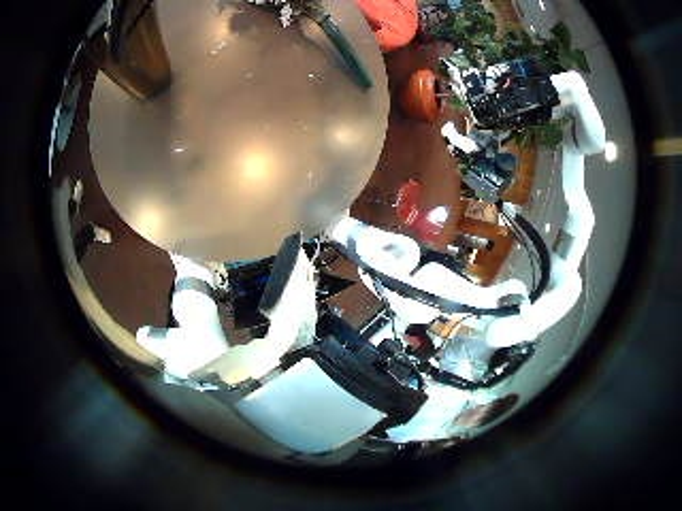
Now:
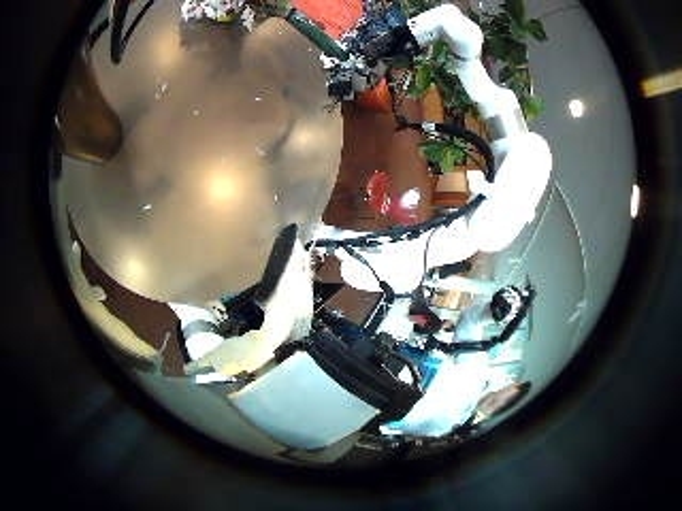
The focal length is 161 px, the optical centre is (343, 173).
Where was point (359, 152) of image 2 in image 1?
[394, 158]
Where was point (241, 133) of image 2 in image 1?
[285, 108]
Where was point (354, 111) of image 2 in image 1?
[396, 114]
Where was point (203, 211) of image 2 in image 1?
[231, 175]
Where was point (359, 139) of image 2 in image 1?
[397, 145]
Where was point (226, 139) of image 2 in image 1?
[269, 111]
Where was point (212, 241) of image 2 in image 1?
[232, 206]
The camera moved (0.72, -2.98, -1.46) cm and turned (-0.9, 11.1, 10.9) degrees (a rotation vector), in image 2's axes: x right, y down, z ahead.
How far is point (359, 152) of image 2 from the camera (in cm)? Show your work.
Same point in image 1: (394, 158)
Lens distortion: small
Corrected for the turn = (394, 158) rotated by (0.9, -11.1, -10.9) degrees = (358, 150)
Shift in y = 150 - 152 = -2 px, too small to triangulate
Depth ≈ 212.7 cm
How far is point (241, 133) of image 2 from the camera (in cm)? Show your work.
Same point in image 1: (285, 108)
Lens distortion: too large to triangulate
Depth ≈ 32.4 cm
